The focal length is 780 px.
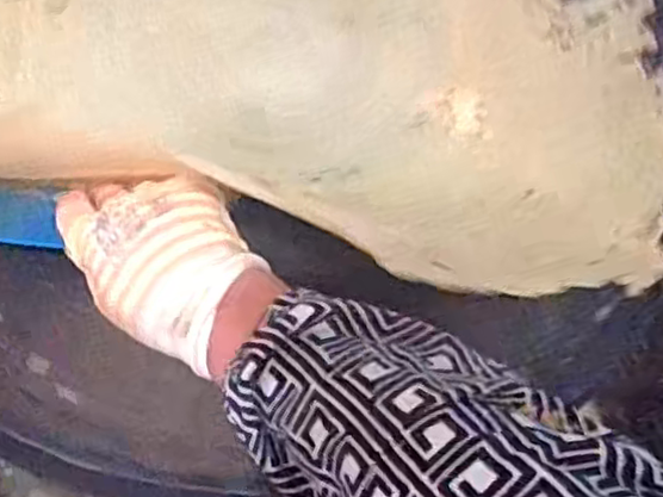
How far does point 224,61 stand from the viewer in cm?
57.6

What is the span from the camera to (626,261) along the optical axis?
18.97 inches

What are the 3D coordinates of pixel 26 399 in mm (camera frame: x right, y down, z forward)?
(-175, 87, 427)

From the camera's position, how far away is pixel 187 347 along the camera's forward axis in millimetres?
381

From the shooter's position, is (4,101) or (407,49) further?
(407,49)

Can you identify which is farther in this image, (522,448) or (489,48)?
(489,48)

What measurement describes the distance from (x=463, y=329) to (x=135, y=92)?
276 mm

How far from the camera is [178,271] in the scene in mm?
390

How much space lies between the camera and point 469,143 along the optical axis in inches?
22.35

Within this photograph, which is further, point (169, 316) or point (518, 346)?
point (518, 346)

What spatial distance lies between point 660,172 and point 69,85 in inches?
15.97

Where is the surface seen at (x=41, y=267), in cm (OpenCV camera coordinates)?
(-17.9, 1.2, 45.9)

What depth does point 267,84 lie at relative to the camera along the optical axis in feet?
1.864

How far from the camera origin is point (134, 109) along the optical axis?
21.22 inches

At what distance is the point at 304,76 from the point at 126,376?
260 millimetres

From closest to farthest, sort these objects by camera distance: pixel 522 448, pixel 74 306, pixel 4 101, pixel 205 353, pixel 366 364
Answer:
1. pixel 522 448
2. pixel 366 364
3. pixel 205 353
4. pixel 74 306
5. pixel 4 101

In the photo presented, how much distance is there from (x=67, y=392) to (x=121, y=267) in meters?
0.100

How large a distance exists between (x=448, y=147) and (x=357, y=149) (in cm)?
6.4

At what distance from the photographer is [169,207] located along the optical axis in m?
0.397

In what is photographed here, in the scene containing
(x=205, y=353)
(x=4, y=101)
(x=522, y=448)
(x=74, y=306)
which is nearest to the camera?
(x=522, y=448)

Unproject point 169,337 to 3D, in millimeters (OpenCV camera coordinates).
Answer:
(-81, 45, 384)

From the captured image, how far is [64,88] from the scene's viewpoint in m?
0.535

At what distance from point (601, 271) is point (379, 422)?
207 millimetres
